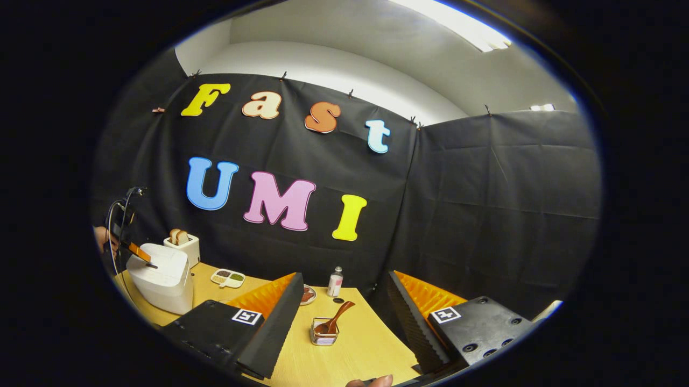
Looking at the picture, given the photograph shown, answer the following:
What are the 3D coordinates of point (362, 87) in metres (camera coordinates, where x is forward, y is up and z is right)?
(1.255, 1.129, 0.159)

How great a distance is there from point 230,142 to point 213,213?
1.531 ft

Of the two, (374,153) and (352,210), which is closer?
(352,210)

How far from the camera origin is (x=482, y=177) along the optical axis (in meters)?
0.82

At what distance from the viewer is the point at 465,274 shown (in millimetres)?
677

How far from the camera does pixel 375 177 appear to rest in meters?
1.16

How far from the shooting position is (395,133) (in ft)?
4.30

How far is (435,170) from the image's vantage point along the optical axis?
115.2cm

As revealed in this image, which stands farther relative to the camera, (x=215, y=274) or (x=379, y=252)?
(x=379, y=252)

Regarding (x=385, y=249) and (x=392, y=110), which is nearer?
(x=385, y=249)

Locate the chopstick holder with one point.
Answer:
(324, 333)

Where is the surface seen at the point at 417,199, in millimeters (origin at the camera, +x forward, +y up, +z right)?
(1168, -18, 527)

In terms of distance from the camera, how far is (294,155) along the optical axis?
92.6 cm

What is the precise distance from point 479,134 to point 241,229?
173.0 centimetres

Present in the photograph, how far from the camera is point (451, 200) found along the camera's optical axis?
0.96m

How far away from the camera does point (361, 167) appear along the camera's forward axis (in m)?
1.11

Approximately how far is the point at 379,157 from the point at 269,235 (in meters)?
0.92

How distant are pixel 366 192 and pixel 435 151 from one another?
709mm
